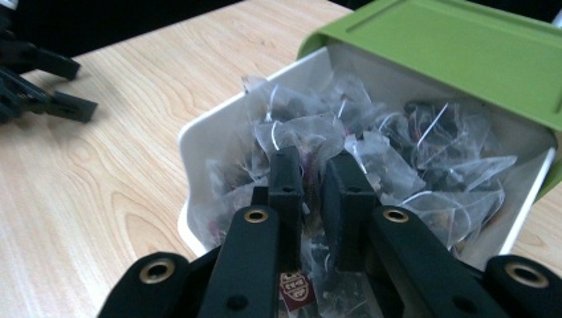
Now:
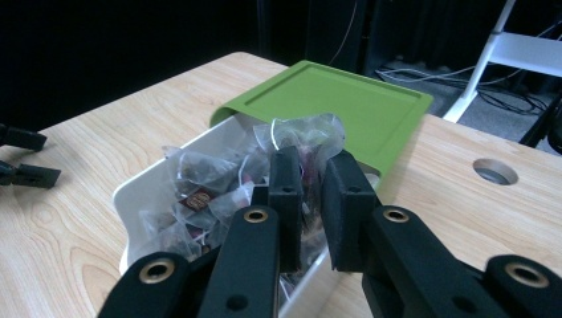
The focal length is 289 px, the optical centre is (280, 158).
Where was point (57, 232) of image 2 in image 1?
[96, 173]
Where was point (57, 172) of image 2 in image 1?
[94, 105]
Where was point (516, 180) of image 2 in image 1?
out of view
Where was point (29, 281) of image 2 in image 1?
[69, 225]
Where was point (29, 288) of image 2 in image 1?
[70, 232]
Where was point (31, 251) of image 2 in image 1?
[69, 191]
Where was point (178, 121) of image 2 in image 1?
[225, 60]
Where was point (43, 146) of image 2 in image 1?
[76, 75]
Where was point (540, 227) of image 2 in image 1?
out of view
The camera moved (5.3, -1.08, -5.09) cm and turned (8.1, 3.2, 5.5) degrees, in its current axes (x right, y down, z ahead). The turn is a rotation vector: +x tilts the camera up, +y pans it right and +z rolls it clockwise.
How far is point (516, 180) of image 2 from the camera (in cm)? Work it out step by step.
Match in image 1: out of view, so can't triangulate
Estimated depth ≈ 35.7 cm
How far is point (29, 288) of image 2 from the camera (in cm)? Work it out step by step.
Match in image 1: (70, 232)
Lens distortion: small
Corrected for the turn = (70, 232) rotated by (-8.1, -3.2, -5.5) degrees = (43, 305)
Disparity in y = 305 - 288 = 17 px
Pixels from centre = 305 - 158 = 147 px
Depth = (focal length · move down - pixels from centre · move ahead) / disparity = (289 · (-1.08) - 147 · (-5.09)) / 17 = (-312.12 - (-748.23)) / 17 = 436.11 / 17 = 25.7 cm
